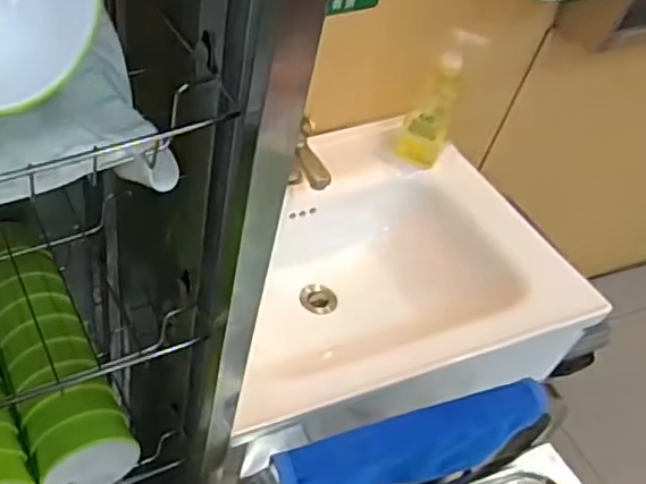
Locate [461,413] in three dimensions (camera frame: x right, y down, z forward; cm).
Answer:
(12.9, 17.2, 73.3)

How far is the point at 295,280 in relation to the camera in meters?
1.138

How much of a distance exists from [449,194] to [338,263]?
7.62 inches

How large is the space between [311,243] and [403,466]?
47.8 centimetres

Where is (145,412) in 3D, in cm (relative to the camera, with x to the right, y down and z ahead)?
(-27.2, 26.2, 102.7)

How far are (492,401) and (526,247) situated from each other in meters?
0.390

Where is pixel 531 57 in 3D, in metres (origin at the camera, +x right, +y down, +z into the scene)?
(0.327, -0.303, 1.310)

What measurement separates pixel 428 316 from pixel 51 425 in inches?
25.21

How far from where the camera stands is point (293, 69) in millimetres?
366

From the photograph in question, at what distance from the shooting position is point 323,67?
1192 millimetres

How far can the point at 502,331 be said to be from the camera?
1.103 metres

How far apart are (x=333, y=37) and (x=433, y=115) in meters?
0.197

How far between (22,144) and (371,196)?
770mm

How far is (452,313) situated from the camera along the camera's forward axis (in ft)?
3.703

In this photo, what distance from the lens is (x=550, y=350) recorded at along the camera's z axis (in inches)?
42.35

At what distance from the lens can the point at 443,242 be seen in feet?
3.743

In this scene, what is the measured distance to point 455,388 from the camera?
107.3 cm

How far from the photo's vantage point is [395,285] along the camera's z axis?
3.760ft
